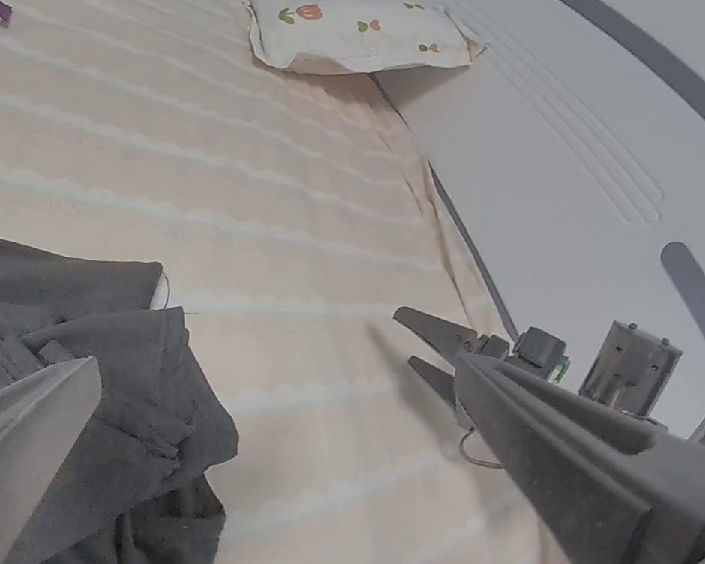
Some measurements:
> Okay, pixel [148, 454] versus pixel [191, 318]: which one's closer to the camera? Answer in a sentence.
Looking at pixel [148, 454] and pixel [191, 318], the camera sits closer to pixel [148, 454].
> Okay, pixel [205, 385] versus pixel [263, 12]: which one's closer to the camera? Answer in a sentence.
Looking at pixel [205, 385] and pixel [263, 12], the camera sits closer to pixel [205, 385].
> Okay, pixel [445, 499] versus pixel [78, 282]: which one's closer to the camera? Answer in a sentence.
Looking at pixel [445, 499] and pixel [78, 282], the camera sits closer to pixel [78, 282].
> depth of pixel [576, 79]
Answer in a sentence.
The distance from the camera to pixel [576, 79] is 53.7 cm.
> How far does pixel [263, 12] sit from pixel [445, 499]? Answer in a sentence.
Measured point to point, pixel [445, 499] and pixel [263, 12] are 76.0 cm apart.
